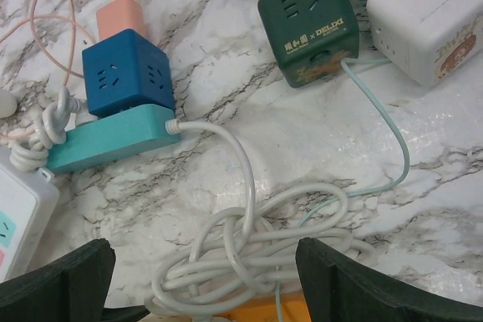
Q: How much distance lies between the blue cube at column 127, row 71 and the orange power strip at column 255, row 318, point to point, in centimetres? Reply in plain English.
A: Around 22.9 cm.
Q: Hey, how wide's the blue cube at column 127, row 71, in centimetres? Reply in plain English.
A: 7.8 cm
